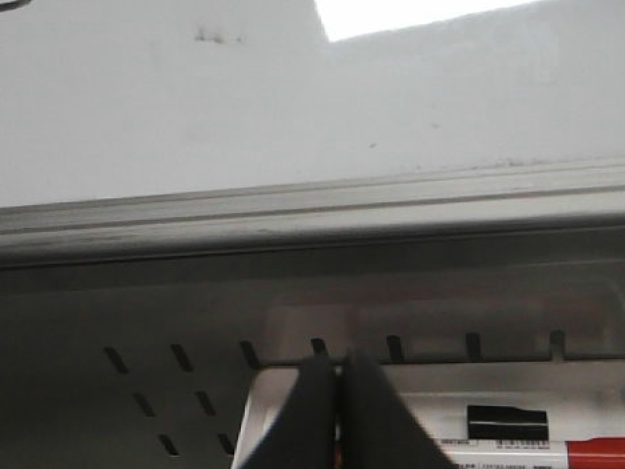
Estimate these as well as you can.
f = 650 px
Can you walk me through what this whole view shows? A glossy white surface with a bright reflection fills the top, bordered by a metallic rail. Below it is a grey panel with rows of dark slots, and a pale tray at the lower right holds items with black and red parts. A blurry dark gripper pokes up from the bottom edge.
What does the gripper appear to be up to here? Possibly reaching for a marker
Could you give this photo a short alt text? A dark gripper reaches toward a pale tray of writing tools below a glossy white surface with a metal edge.
Is the camera closer to point (180,225) than to the red-capped marker seen at (577,453)? True or false? True.
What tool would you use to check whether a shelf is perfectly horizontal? A spirit level
